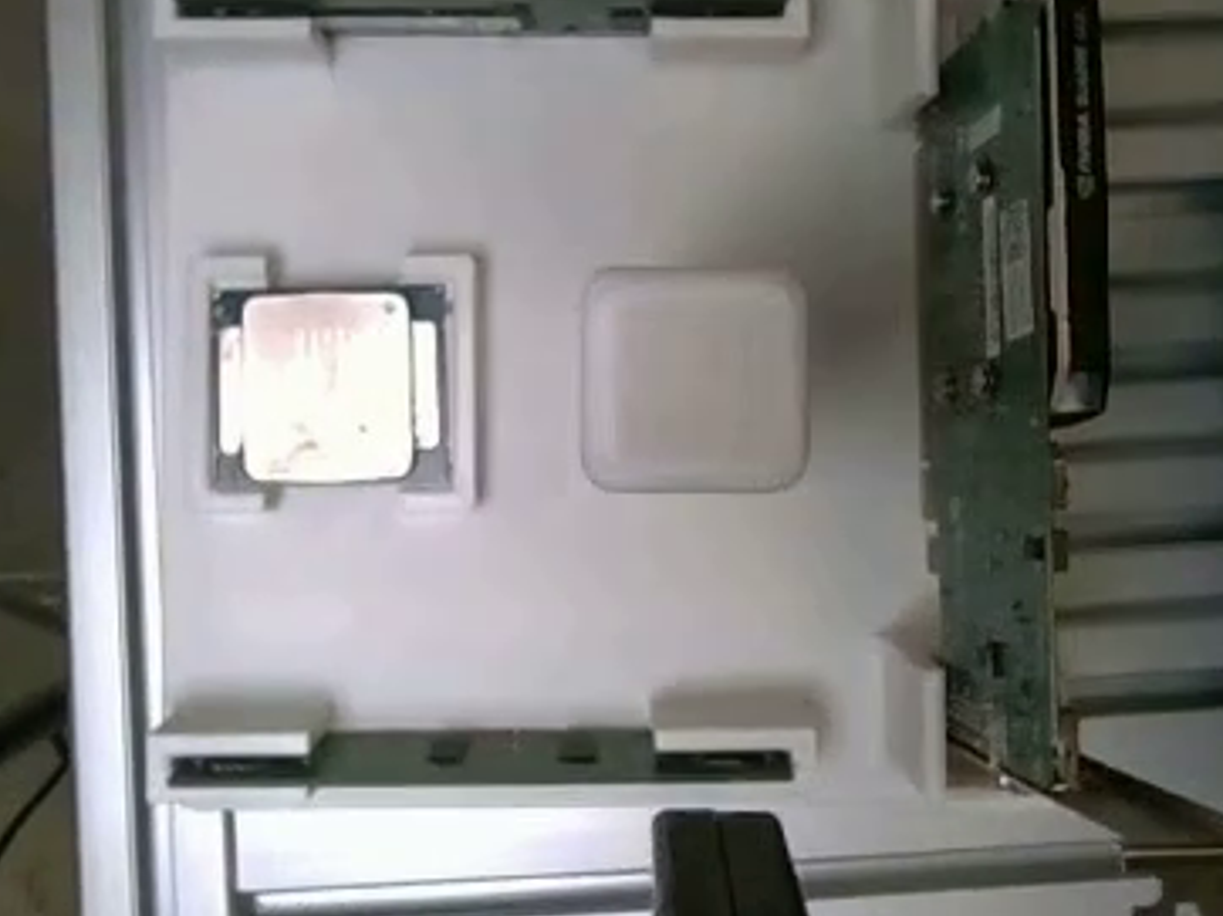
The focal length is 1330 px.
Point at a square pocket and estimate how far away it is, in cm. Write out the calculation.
Position in the image: (694, 373)
Endpoints: (582, 381), (805, 381)
Size in pixels = 805 - 582 = 223 px
Actual size ≈ 2.8 cm
Depth = focal length × actual size / size in pixels = 1330 × 2.8 / 223 = 16.7 cm
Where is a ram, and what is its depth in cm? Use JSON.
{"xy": [491, 762], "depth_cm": 29.3}
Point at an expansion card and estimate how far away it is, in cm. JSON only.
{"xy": [1005, 373], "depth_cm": 25.5}
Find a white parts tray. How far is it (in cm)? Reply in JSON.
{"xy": [518, 606], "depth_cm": 31.0}
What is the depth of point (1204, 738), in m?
0.320
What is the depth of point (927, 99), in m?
0.285
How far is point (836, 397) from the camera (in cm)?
31.1
